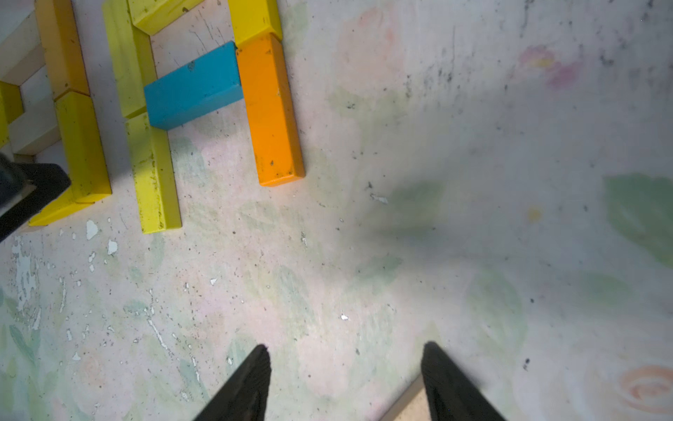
Input: I'd like to know the width of the yellow block located at (x=148, y=139). I need it in inches.
Output: about 1.3 inches
Input: What's the z-distance of the yellow block located at (x=148, y=139) from the camera? I need it in inches.
Output: about 7.6 inches
